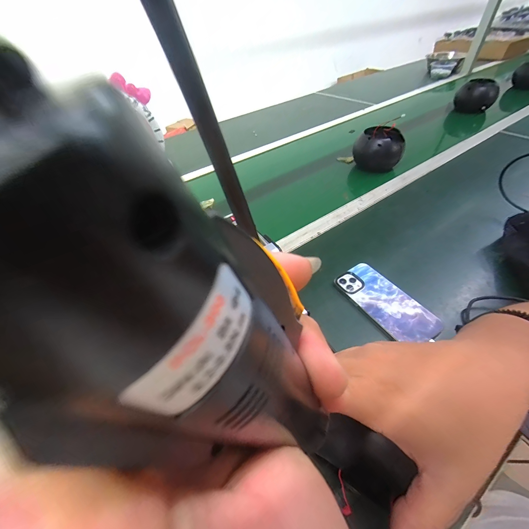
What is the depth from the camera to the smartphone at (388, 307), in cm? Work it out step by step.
Opposite edges: (343, 274), (433, 341)
Actual size across the line of sight ≈ 18.2 cm
Size in pixels = sqrt((433 - 343)^2 + (341 - 274)^2) = 112 px
Focal length ≈ 250 px
Distance = focal length * actual size / size in pixels = 250 * 18.2 / 112 = 40.6 cm
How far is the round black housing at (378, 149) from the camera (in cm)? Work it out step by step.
Opposite edges: (352, 149), (405, 149)
Actual size across the line of sight ≈ 14.2 cm
Size in pixels = 405 - 352 = 53 px
Distance = focal length * actual size / size in pixels = 250 * 14.2 / 53 = 67.0 cm
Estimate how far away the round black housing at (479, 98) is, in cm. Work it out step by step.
Opposite edges: (454, 96), (498, 96)
Actual size across the line of sight ≈ 14.2 cm
Size in pixels = 498 - 454 = 44 px
Distance = focal length * actual size / size in pixels = 250 * 14.2 / 44 = 80.7 cm
